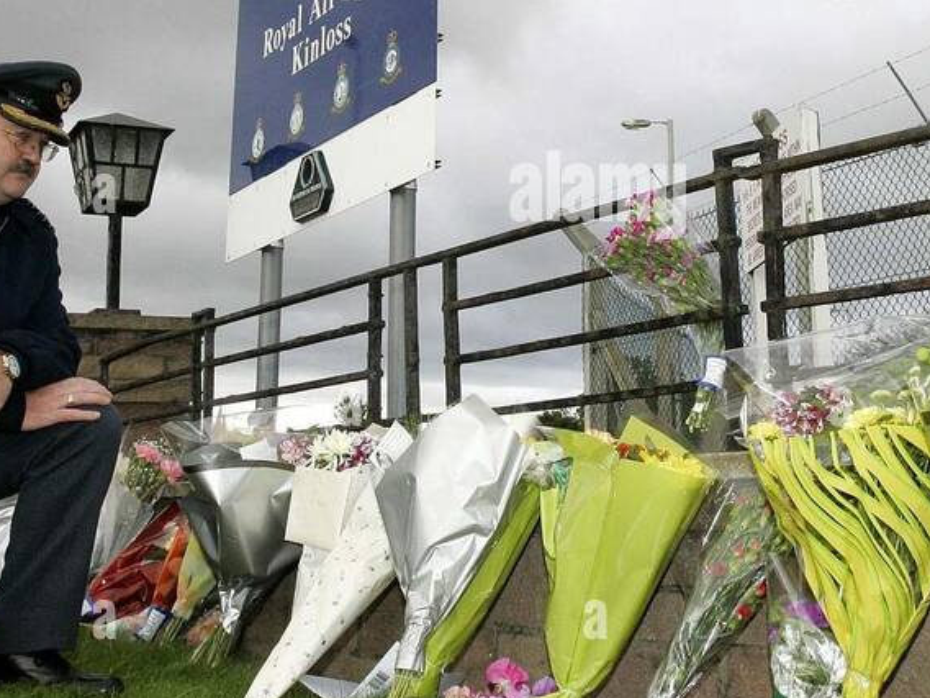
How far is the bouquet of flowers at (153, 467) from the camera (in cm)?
585.9
